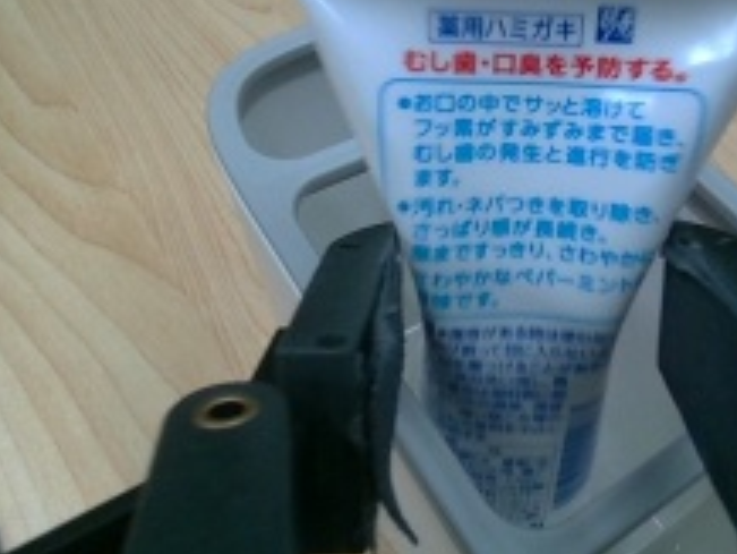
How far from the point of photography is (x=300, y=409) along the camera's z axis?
0.073m

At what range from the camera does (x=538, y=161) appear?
0.277 feet

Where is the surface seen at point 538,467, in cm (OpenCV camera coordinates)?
(2.3, 2.5, 9.8)

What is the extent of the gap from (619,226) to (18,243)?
0.245m

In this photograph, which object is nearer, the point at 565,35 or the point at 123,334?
the point at 565,35

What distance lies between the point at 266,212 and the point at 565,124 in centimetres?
5.9

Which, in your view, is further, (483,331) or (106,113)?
(106,113)

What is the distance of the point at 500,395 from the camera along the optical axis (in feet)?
0.315

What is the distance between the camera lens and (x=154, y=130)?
30.7 centimetres

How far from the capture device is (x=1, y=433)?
237 millimetres

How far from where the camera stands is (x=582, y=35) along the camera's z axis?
0.078 metres

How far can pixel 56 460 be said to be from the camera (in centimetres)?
23.1

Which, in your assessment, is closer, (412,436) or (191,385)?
(412,436)

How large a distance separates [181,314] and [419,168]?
184 mm

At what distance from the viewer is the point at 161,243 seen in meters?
0.275

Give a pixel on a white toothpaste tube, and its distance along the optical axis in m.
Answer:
[538,107], 0.082 m

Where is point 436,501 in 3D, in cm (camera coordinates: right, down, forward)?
(0.9, 2.9, 9.8)

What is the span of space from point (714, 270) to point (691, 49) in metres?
0.025

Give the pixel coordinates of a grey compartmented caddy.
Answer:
(270, 144)
